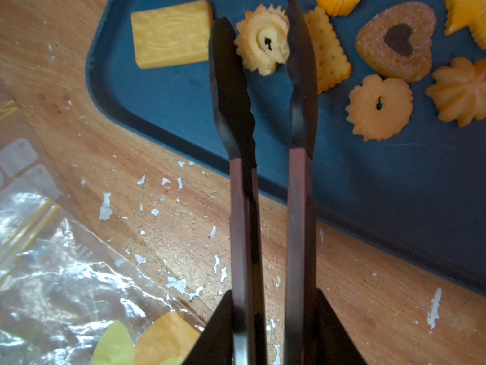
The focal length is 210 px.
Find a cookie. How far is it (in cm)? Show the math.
Location: (393, 42)
Opposite edges: (356, 36), (432, 44)
Apparent size = √((432 - 356)² + (44 - 36)²) = 76 px
Actual size ≈ 5.1 cm
Depth = focal length × actual size / apparent size = 210 × 5.1 / 76 = 14.1 cm
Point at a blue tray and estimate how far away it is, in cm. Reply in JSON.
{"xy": [463, 199], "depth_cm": 15.0}
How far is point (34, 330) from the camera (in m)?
0.146
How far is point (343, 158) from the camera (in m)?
0.151
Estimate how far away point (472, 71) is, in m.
0.138
